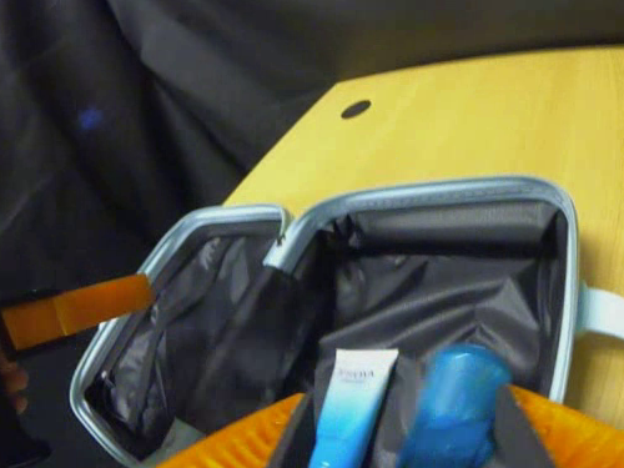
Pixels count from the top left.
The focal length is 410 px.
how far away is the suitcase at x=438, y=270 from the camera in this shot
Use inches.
about 12.8 inches
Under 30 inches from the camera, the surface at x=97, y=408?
yes
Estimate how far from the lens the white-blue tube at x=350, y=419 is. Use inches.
about 10.7 inches
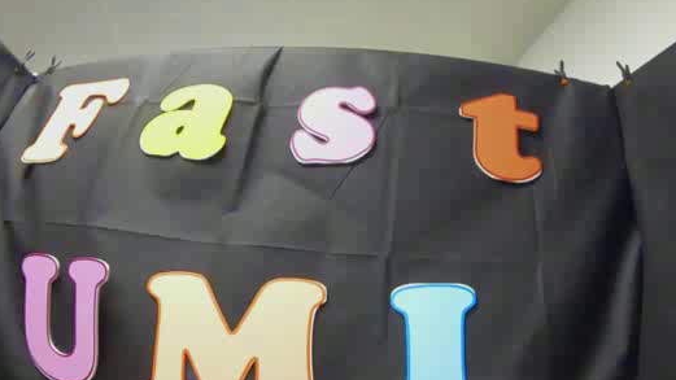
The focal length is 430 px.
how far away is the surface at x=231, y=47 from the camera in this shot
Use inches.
about 46.7 inches
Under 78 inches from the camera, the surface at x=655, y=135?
yes
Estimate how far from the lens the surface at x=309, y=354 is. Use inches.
about 28.8 inches
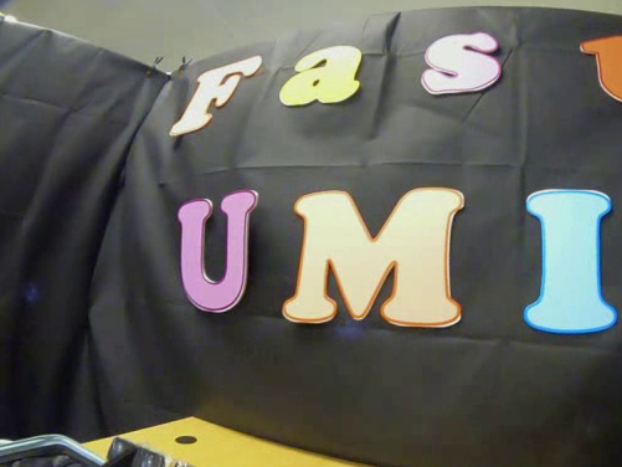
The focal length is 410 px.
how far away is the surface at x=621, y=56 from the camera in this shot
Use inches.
about 27.8 inches
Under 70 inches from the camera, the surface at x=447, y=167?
yes
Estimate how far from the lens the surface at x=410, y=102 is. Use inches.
about 36.2 inches
